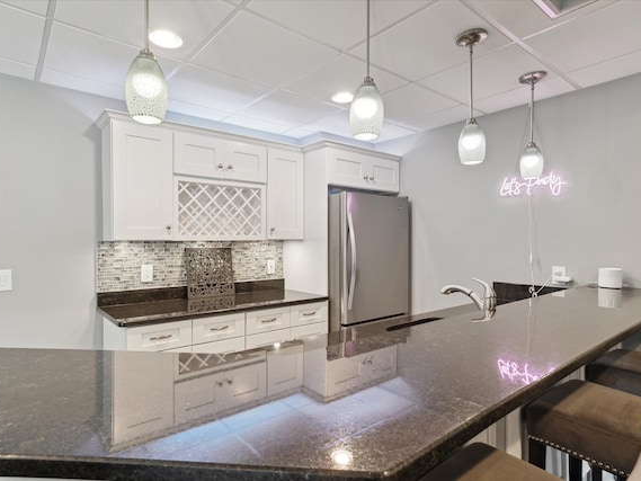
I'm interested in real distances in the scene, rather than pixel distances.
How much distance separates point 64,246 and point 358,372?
2404 mm

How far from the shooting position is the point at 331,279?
320 centimetres

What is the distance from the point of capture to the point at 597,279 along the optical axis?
8.54 feet

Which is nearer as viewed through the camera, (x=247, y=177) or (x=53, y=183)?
(x=53, y=183)

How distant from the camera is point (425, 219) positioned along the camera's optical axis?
3.59 metres

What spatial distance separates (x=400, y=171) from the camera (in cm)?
379

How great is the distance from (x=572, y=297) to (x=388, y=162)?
1995 millimetres

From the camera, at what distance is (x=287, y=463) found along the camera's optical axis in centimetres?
55

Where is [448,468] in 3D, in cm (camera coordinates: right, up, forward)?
(32, -57, 96)

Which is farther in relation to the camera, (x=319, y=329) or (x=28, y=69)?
(x=319, y=329)

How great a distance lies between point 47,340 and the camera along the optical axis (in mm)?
2431

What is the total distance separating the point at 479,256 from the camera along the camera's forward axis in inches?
126

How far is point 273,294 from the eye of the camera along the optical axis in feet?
10.9

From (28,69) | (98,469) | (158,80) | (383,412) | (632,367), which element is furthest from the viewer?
(28,69)

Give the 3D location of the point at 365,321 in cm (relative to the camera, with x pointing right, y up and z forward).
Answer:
(38, -69, 325)

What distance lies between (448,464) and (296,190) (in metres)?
2.66

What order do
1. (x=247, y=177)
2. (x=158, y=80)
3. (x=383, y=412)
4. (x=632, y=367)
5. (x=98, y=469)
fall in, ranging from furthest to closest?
(x=247, y=177), (x=632, y=367), (x=158, y=80), (x=383, y=412), (x=98, y=469)

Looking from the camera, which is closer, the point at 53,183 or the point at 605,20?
the point at 605,20

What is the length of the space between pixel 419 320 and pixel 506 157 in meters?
1.64

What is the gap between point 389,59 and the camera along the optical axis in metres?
2.16

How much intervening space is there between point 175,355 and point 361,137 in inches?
43.7

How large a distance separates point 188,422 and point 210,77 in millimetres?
2211

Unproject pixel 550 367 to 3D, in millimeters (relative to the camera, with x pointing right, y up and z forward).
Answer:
(601, -334, 1015)
